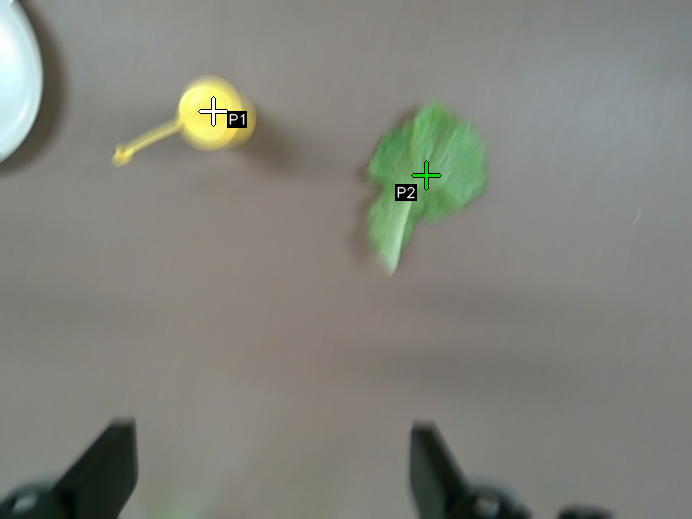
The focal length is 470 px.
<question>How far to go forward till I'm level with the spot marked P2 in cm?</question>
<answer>33.6 cm</answer>
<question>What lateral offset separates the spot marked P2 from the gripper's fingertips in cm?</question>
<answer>Right: 13.7 cm</answer>
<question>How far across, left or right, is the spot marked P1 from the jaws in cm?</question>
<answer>Left: 5.7 cm</answer>
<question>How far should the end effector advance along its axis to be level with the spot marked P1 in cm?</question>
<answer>19.8 cm</answer>
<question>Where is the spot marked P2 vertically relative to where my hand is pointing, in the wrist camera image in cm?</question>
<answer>Up: 11.6 cm</answer>
